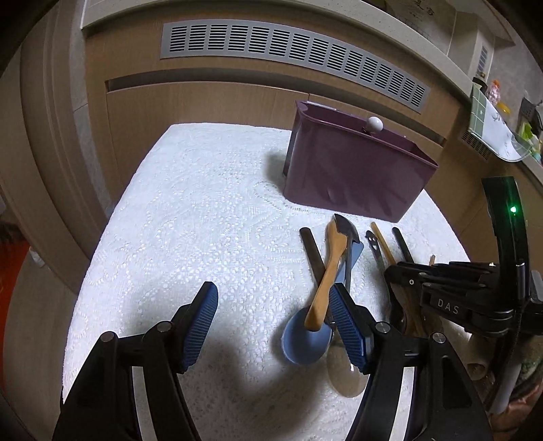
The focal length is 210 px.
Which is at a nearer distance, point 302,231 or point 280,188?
point 302,231

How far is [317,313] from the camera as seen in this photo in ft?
0.450

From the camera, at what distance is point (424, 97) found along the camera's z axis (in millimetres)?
324

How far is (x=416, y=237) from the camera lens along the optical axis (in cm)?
25.2

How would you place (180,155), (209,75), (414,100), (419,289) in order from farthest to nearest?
(414,100) > (209,75) > (180,155) > (419,289)

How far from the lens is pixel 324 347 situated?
12.2 cm

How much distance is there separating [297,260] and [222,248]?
0.069 m

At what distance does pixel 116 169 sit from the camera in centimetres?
41.3

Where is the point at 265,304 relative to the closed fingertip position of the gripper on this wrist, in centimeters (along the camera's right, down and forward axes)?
(-0.5, 2.4, 2.6)

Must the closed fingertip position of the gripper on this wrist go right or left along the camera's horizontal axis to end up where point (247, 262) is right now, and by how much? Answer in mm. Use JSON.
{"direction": "left", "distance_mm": 22}

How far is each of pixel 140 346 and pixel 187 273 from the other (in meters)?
0.101

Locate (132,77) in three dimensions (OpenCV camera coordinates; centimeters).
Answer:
(-28.5, -30.8, 26.7)

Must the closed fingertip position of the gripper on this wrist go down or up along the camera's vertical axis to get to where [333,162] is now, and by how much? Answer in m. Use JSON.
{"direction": "up", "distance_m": 0.102}

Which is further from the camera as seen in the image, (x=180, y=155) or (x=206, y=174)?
(x=180, y=155)

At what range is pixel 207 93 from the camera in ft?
1.073

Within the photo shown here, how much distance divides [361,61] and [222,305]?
1.524 ft

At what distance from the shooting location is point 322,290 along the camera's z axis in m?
0.157

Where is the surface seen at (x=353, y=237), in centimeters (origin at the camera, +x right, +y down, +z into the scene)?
(8.5, 0.9, 20.8)

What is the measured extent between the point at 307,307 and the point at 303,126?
0.527 feet

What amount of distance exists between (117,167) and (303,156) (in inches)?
19.03

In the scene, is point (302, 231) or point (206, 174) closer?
point (302, 231)

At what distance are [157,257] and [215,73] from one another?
0.348 metres

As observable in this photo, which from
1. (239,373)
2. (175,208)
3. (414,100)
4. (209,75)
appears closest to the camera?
(239,373)

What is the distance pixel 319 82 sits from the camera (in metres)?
0.326

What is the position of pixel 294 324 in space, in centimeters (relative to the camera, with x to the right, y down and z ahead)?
(1.5, 6.6, 13.3)

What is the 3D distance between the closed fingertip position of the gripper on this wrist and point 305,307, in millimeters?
50

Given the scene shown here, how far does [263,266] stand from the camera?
0.180 meters
